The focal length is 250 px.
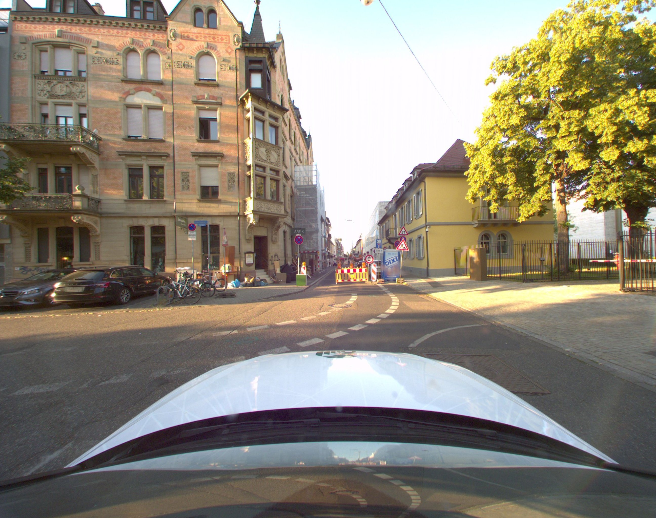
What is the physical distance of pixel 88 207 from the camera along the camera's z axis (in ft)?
46.8

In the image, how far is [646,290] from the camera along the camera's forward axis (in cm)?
851

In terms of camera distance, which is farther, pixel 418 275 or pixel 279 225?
pixel 418 275

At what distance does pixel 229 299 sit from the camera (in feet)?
33.9

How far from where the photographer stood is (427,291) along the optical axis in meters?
12.0

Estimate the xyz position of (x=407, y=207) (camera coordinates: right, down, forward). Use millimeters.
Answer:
(7530, -5014, 24748)

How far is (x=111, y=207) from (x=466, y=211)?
79.3 ft

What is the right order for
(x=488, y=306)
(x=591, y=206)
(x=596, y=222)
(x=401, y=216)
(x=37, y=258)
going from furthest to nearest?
(x=596, y=222) → (x=401, y=216) → (x=37, y=258) → (x=591, y=206) → (x=488, y=306)

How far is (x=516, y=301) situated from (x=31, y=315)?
16005 millimetres

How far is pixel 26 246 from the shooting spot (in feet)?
47.3

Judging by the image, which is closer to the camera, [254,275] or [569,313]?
[569,313]

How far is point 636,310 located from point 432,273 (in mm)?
12394

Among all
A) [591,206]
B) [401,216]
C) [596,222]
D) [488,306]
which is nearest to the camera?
[488,306]

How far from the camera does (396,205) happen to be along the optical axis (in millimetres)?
28728

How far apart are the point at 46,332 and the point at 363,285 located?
41.2 feet

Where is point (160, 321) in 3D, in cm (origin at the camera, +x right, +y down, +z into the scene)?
(-462, 169, 660)

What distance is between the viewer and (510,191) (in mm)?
14267

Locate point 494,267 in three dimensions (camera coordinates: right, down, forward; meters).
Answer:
(12.64, 0.75, 19.17)

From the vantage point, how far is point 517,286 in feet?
37.6

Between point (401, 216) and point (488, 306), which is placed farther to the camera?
point (401, 216)

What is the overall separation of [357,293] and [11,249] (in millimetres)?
20214

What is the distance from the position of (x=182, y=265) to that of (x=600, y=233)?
64.2 meters

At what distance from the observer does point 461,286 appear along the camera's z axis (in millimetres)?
12743
